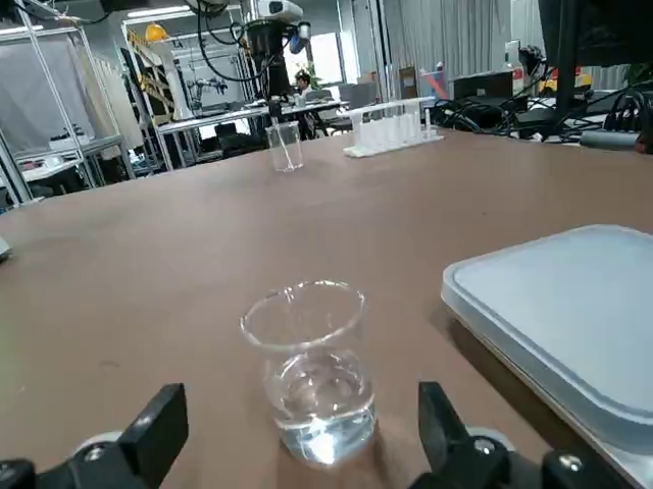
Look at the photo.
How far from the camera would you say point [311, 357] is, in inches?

6.6 in

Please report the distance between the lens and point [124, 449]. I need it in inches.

4.1 in

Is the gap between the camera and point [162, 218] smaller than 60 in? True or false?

true

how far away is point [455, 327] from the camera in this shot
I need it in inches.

10.5 in

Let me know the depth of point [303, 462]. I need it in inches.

7.4 in

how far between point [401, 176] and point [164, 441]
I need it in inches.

23.9 in

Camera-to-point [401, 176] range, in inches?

26.5 in

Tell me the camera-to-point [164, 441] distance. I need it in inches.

4.7 in

